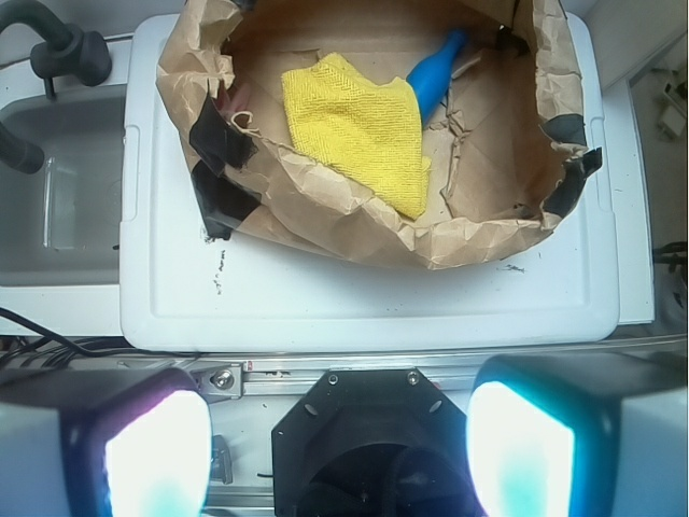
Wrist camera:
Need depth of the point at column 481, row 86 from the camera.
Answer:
It's 29.0cm away.
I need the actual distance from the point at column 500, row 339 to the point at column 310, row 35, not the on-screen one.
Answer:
Estimated: 32.4cm.
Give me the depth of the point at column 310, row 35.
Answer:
30.6cm or so.
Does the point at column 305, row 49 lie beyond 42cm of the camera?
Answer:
nope
